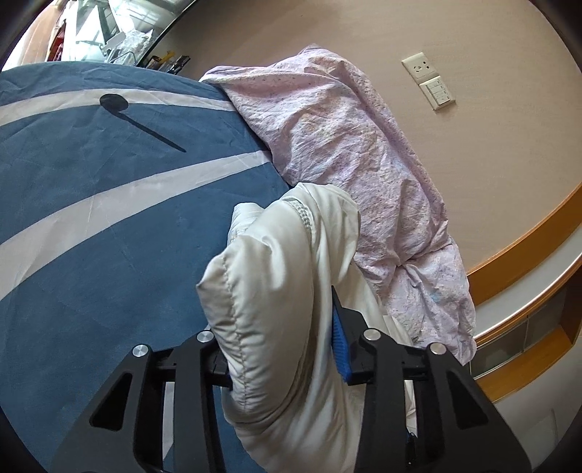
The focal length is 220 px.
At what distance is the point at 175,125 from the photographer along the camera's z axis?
0.222 metres

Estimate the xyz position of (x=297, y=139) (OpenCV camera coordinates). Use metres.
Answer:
(0.013, -0.177, 0.383)

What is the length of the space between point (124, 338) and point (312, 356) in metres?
0.110

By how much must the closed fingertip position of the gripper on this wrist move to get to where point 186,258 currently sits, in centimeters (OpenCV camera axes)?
(-8.5, -1.6, 3.9)

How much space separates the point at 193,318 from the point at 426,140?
0.653m

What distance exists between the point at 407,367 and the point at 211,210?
0.214 m

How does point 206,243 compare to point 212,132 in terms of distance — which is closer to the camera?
point 206,243

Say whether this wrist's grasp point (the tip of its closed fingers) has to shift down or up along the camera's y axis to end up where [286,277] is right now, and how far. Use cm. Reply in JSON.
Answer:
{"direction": "up", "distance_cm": 1.9}

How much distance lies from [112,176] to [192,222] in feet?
0.284

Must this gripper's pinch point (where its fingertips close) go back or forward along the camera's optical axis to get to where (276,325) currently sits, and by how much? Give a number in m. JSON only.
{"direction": "back", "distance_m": 0.051}

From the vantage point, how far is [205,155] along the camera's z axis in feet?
0.823

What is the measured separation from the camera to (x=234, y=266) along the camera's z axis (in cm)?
7.6

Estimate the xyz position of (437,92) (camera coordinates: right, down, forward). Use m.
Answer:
(0.404, -0.395, 0.423)

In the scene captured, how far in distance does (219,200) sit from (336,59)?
1.427 feet

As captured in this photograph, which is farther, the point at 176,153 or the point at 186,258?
the point at 176,153

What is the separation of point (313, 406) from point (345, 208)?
12.4cm

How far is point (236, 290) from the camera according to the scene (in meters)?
0.073

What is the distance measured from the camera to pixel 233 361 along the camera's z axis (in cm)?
7.1

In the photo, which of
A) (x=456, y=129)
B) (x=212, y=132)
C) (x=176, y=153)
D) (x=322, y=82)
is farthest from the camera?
(x=456, y=129)

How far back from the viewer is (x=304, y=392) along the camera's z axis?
0.088 metres

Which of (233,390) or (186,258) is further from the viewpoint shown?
(186,258)

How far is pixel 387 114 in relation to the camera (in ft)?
1.373

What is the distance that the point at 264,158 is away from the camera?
0.400 m

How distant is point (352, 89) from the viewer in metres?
0.429

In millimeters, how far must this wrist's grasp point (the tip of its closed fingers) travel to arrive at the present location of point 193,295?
81

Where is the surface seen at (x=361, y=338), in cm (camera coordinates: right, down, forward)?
(2.7, 3.8, 7.5)

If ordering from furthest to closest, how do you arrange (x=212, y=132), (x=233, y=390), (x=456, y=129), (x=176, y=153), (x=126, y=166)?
(x=456, y=129) > (x=212, y=132) > (x=176, y=153) > (x=126, y=166) > (x=233, y=390)
